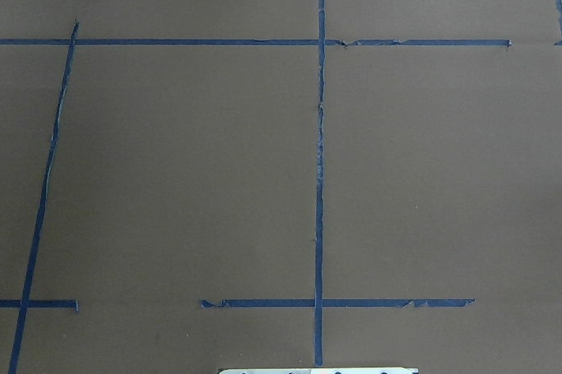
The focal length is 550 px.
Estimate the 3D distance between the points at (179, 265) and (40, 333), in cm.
19.9
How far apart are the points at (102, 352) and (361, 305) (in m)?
0.352
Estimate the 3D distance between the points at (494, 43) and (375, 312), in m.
0.461
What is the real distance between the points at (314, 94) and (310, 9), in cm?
15.6
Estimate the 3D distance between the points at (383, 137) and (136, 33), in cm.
43.7
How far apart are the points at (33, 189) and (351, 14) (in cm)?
55.9
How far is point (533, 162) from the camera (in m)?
0.828
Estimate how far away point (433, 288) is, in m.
0.763
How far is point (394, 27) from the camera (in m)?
0.903
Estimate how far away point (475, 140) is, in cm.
84.3
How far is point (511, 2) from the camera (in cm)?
93.1
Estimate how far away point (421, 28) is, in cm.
90.5
